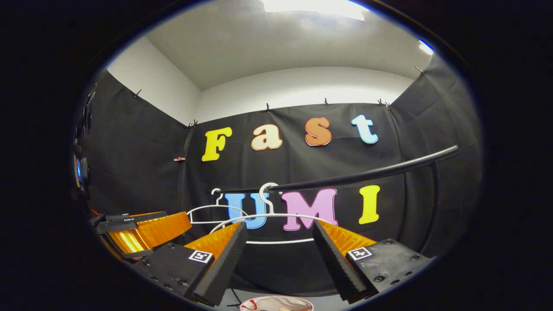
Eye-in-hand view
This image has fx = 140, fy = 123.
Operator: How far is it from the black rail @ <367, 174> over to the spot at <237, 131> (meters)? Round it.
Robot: Estimated: 1.05 meters.
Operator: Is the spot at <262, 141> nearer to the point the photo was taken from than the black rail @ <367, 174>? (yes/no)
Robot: no
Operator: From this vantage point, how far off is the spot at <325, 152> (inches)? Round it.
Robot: About 36 inches.
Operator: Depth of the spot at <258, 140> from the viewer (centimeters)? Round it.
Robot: Roughly 104 centimeters from the viewpoint.
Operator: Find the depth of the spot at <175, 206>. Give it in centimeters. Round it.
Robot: 88 centimeters, roughly.
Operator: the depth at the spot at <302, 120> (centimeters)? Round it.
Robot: 106 centimeters or so.
